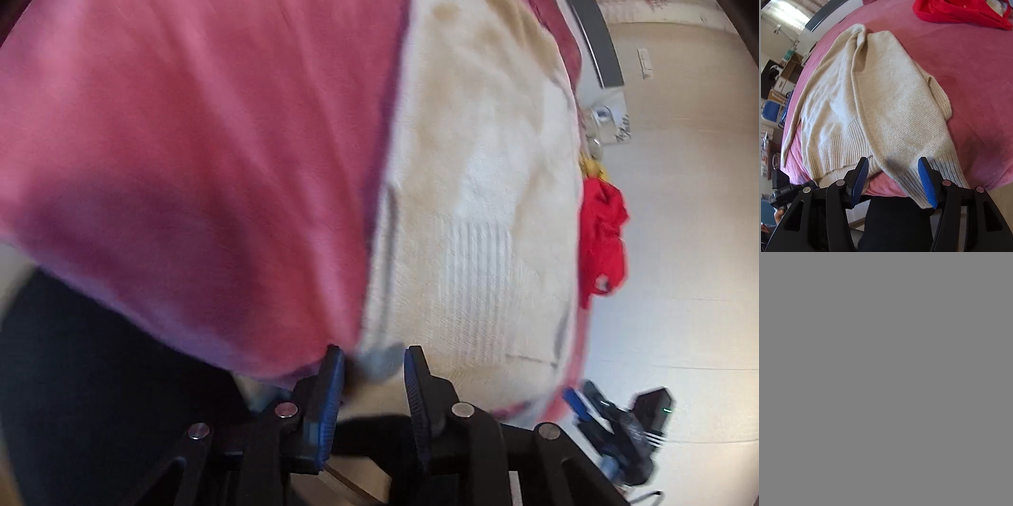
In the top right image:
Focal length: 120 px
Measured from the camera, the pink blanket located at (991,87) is 10 cm away.
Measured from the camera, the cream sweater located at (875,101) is 18 cm away.
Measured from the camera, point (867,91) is 19 cm away.
